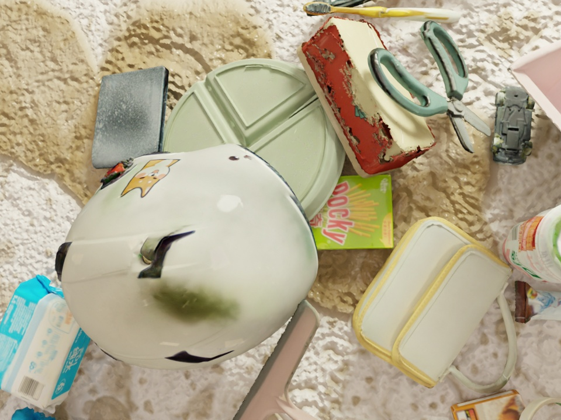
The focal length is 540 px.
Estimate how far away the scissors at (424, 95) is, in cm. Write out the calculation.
Edges: (427, 21), (489, 135)
True size parallel to the image plane ≈ 14.2 cm
Size in the image = √((489 - 427)² + (135 - 21)²) = 130 px
Depth = focal length · true size / size in the image = 540 · 14.2 / 130 = 59.0 cm
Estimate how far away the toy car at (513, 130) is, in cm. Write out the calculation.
Edges: (516, 86), (510, 164)
True size parallel to the image plane ≈ 8.8 cm
Size in the image = √((516 - 510)² + (164 - 86)²) = 78 px
Depth = focal length · true size / size in the image = 540 · 8.8 / 78 = 60.9 cm
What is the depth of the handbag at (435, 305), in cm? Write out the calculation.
Edges: (376, 275), (514, 367)
True size parallel to the image plane ≈ 18.0 cm
Size in the image = √((514 - 376)² + (367 - 275)²) = 166 px
Depth = focal length · true size / size in the image = 540 · 18.0 / 166 = 58.6 cm
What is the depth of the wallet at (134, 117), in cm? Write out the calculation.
Edges: (121, 72), (111, 167)
True size parallel to the image plane ≈ 11.4 cm
Size in the image = √((121 - 111)² + (167 - 72)²) = 96 px
Depth = focal length · true size / size in the image = 540 · 11.4 / 96 = 64.1 cm
